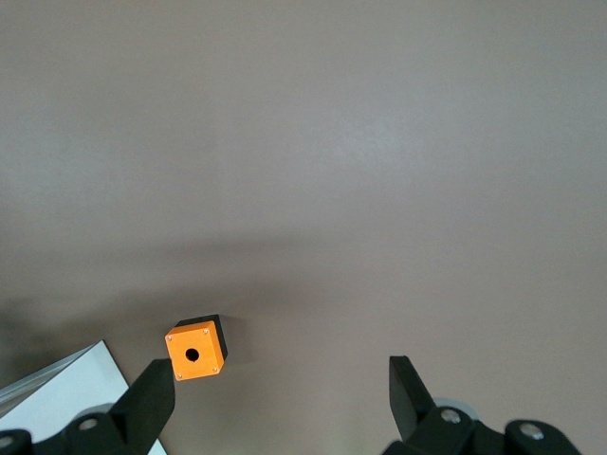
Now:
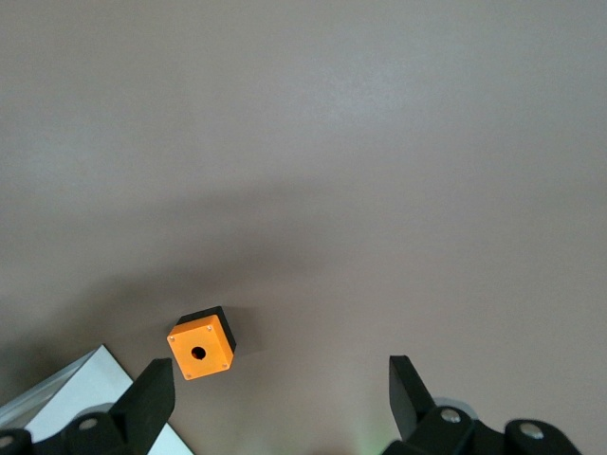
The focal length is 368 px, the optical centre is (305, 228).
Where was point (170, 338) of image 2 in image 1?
[167, 338]
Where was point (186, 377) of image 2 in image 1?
[177, 378]
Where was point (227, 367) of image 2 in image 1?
[217, 371]
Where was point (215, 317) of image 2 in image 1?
[212, 322]
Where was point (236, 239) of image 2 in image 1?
[239, 251]
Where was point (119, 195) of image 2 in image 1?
[138, 201]
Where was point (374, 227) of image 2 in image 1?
[366, 251]
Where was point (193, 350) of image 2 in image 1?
[188, 351]
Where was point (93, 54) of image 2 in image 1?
[134, 78]
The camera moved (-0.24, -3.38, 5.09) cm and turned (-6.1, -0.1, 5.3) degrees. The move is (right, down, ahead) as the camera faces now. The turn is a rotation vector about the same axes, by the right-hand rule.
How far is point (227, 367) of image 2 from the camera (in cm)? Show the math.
Match in image 1: (217, 371)
Lens distortion: small
With the camera's turn undone = (217, 371) rotated by (6.1, 0.1, -5.3) degrees = (232, 335)
Disparity in y = 335 - 367 = -32 px
Pixels from centre = 335 - 228 = 107 px
Depth = (focal length × move down - pixels from centre × move ahead) / disparity = (368 × (-3.38) - 107 × 5.09) / (-32) = (-1243.84 - 544.63) / (-32) = -1788.47 / (-32) = 55.9 cm
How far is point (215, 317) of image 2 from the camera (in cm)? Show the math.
Match in image 1: (212, 322)
Lens distortion: small
With the camera's turn undone = (212, 322) rotated by (6.1, 0.1, -5.3) degrees = (222, 289)
Disparity in y = 289 - 317 = -28 px
Pixels from centre = 289 - 228 = 61 px
Depth = (focal length × move down - pixels from centre × move ahead) / disparity = (368 × (-3.38) - 61 × 5.09) / (-28) = (-1243.84 - 310.49) / (-28) = -1554.33 / (-28) = 55.5 cm
